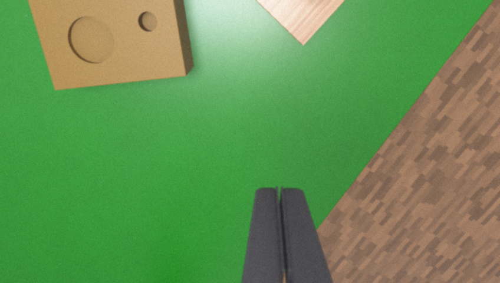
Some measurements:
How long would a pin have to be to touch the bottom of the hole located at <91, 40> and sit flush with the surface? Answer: 0.7 centimetres
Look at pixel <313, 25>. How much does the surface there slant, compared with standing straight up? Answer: 90°
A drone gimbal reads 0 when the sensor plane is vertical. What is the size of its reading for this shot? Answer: 69°
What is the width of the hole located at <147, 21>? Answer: 1.9 centimetres
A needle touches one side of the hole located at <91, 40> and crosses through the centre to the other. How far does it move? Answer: 4.6 centimetres
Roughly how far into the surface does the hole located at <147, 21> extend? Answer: 1.6 centimetres
